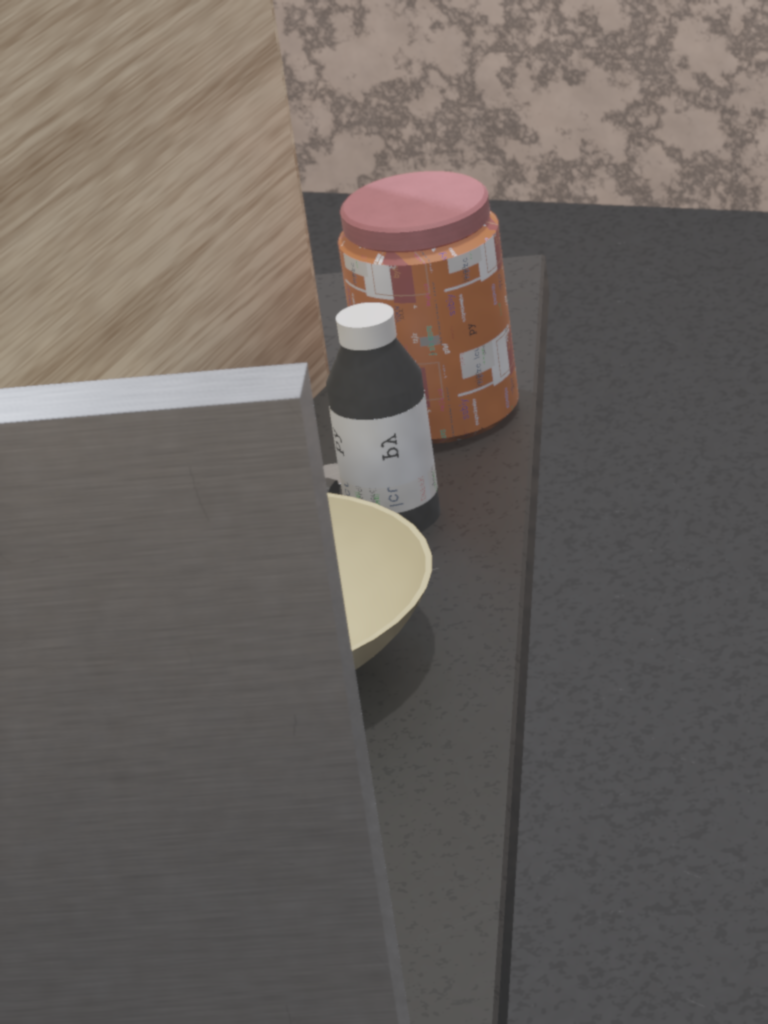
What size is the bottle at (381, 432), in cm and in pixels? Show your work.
Real size ≈ 11.0 cm
Edges: (363, 303), (392, 510)
Apparent size = √((392 − 363)² + (510 − 303)²) = 209 px
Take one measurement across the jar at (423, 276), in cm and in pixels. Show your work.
Real size ≈ 15.3 cm
Edges: (410, 173), (444, 442)
Apparent size = √((444 − 410)² + (442 − 173)²) = 271 px
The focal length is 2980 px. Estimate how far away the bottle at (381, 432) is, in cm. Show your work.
Distance from the camera = focal length × real size ÷ apparent size = 2980 × 11.0 ÷ 209 = 156.8 cm
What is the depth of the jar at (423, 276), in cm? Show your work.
Distance from the camera = focal length × real size ÷ apparent size = 2980 × 15.3 ÷ 271 = 168.2 cm
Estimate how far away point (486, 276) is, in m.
1.640
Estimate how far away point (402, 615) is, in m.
1.426
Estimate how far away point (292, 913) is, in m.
0.823
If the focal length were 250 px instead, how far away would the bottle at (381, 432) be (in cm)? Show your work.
Distance from the camera = focal length × real size ÷ apparent size = 250 × 11.0 ÷ 209 = 13.2 cm
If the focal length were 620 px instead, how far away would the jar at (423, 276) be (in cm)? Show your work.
Distance from the camera = focal length × real size ÷ apparent size = 620 × 15.3 ÷ 271 = 35.0 cm
